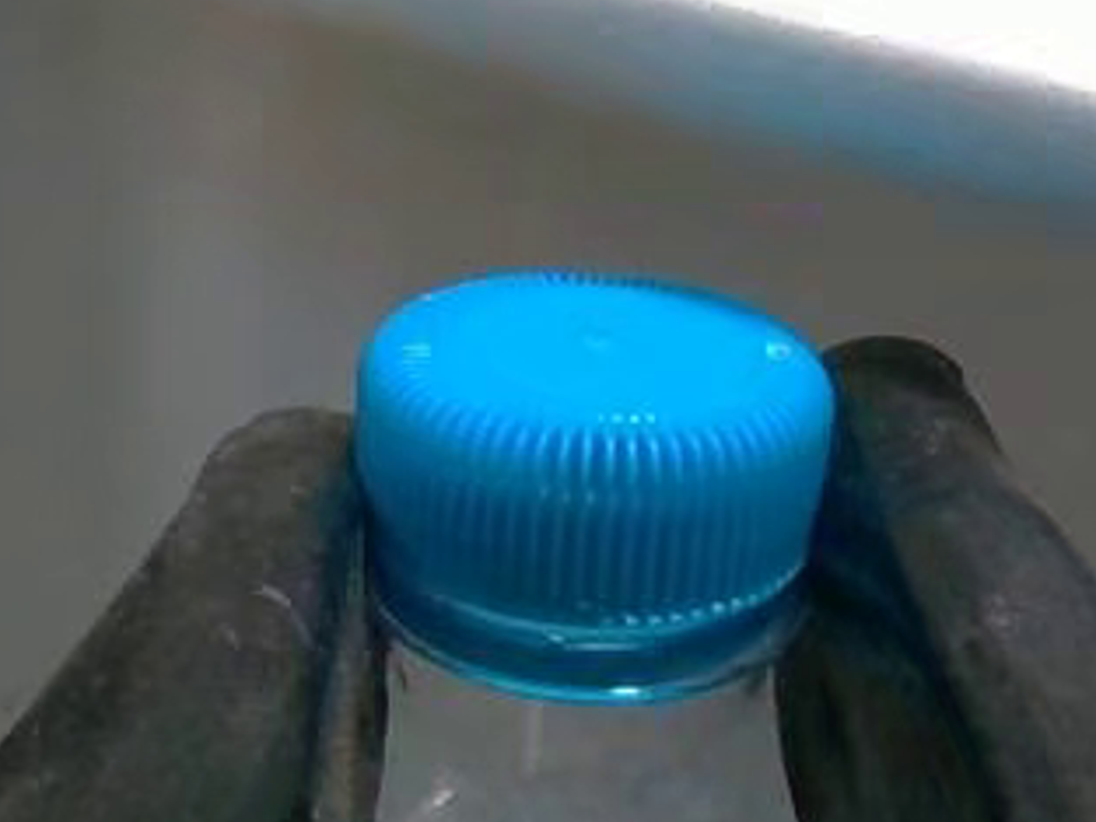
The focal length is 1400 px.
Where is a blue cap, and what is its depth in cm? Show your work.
Location: (593, 456)
Endpoints: (362, 486), (821, 486)
Size in the image = 821 - 362 = 459 px
Real size ≈ 2.6 cm
Distance = focal length · real size / size in the image = 1400 · 2.6 / 459 = 7.9 cm
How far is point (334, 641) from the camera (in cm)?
6.8
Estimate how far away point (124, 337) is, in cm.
20.2
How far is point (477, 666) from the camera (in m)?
0.078
